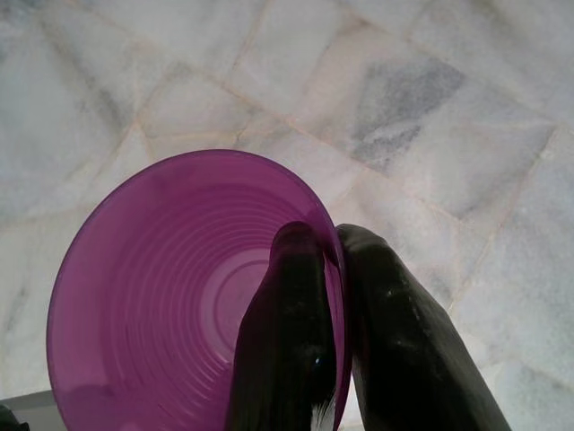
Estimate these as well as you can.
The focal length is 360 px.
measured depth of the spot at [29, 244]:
706 millimeters.
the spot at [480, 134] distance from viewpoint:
665 millimeters.
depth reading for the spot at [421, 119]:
672 millimeters.
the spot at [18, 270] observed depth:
696 millimeters.
